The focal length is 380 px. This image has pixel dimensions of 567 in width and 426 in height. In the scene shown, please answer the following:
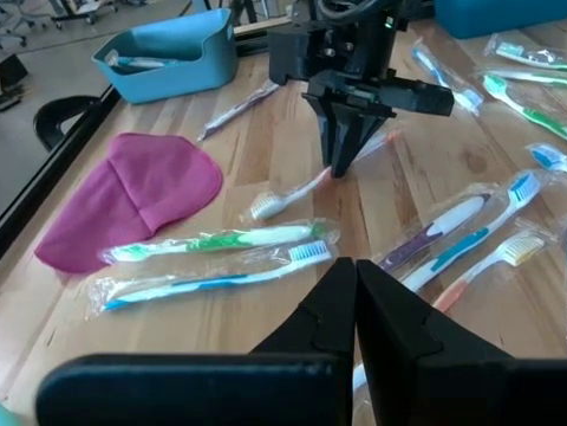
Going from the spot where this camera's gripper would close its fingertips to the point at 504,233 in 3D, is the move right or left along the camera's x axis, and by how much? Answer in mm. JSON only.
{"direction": "right", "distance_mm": 144}

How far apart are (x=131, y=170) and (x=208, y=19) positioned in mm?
347

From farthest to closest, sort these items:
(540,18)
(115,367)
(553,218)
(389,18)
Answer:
(540,18), (389,18), (553,218), (115,367)

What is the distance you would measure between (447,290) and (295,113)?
31.5cm

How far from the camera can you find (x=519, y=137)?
0.35 metres

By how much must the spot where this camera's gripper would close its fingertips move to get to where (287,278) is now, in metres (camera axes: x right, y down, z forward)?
(-0.017, 0.030, 0.187)

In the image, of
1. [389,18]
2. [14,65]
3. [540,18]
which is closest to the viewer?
[389,18]

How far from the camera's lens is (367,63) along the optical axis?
0.31 metres

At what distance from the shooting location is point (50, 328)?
32.0cm

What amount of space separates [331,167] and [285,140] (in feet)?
0.32

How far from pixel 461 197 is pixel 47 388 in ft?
1.05

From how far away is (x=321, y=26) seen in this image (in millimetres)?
293

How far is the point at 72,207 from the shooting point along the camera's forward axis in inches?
16.13

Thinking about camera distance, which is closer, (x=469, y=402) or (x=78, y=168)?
(x=469, y=402)

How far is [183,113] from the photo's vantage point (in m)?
0.57

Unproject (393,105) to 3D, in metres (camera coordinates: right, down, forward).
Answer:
(0.085, -0.082, 0.286)

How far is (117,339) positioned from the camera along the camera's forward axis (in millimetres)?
294

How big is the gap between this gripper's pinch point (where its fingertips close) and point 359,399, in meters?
0.14

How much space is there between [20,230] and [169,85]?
11.41 inches

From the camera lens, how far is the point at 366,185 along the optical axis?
352 millimetres

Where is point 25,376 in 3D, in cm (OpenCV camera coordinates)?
(-18.5, 11.8, 29.0)

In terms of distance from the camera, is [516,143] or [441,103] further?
[516,143]

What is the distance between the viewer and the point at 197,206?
391mm

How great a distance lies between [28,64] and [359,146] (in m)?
5.62

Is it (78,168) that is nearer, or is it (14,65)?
(78,168)

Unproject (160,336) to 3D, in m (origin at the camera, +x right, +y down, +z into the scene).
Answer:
(-0.089, 0.090, 0.286)

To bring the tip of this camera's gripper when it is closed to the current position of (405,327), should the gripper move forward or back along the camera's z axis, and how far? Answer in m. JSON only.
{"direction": "back", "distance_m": 0.042}
